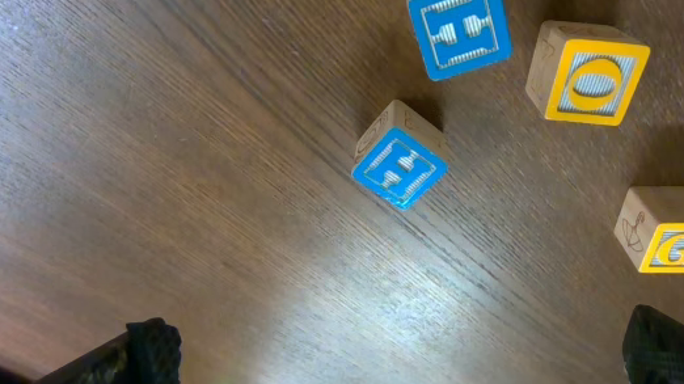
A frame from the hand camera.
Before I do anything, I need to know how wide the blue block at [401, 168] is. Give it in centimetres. It measures about 2.9 cm.
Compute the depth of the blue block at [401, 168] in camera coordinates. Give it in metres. The depth is 0.175 m.
